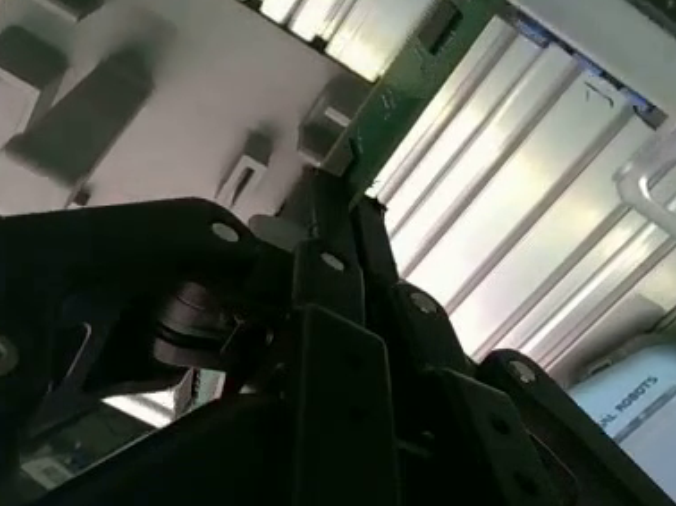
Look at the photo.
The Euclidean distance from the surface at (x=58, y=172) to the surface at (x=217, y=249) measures 171 millimetres.
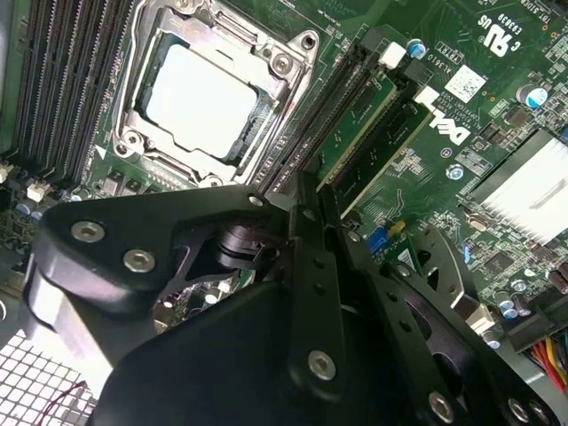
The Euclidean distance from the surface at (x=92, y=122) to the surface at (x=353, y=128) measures 129 millimetres.
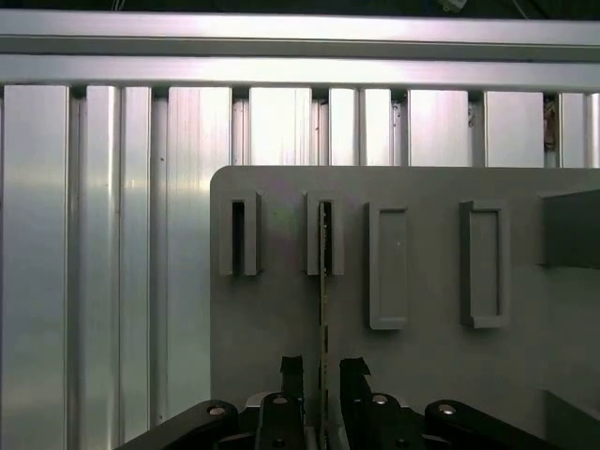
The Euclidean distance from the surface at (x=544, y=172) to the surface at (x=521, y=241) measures 36 millimetres.
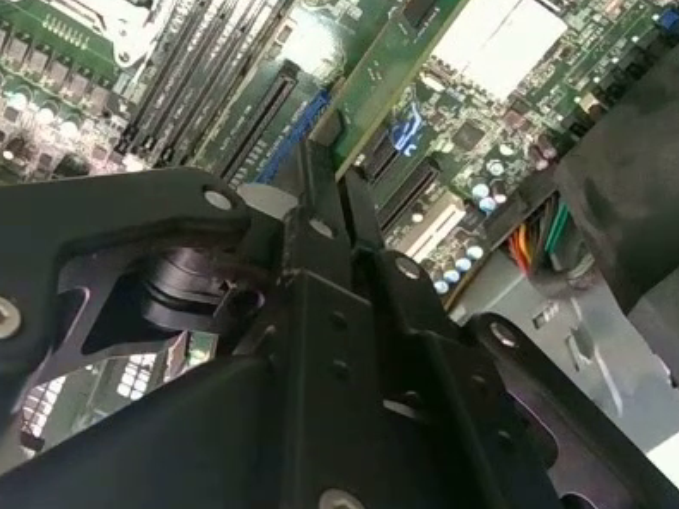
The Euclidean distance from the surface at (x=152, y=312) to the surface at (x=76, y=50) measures 238 millimetres.
